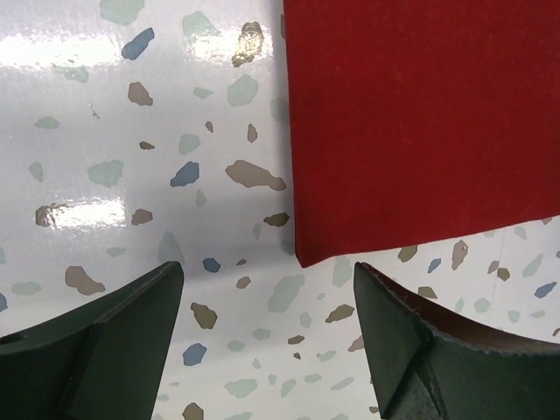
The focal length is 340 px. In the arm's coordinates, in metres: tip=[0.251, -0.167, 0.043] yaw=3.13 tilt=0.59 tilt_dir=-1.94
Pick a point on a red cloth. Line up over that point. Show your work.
Red cloth: at (424, 102)
Going straight down, the gripper lands at: (254, 240)
Error right in the picture ≈ 0.088 m
Error up in the picture ≈ 0.071 m
Picture right, in the arm's axes = (cos(yaw), sin(yaw)) = (cos(3.13), sin(3.13)) = (-1.000, 0.012)
Picture up, in the arm's axes = (-sin(yaw), cos(yaw)) = (-0.012, -1.000)
Move = error right · picture right + error up · picture up = 0.088 · (-1.000, 0.012) + 0.071 · (-0.012, -1.000) = (-0.089, -0.070) m
New position = tip + move = (0.251, -0.167) + (-0.089, -0.070) = (0.162, -0.237) m
Distance to move = √((-0.089)² + (-0.070)²) = 0.113 m
Lined up already (within 0.02 m)? 0.113 ≥ 0.02, so no
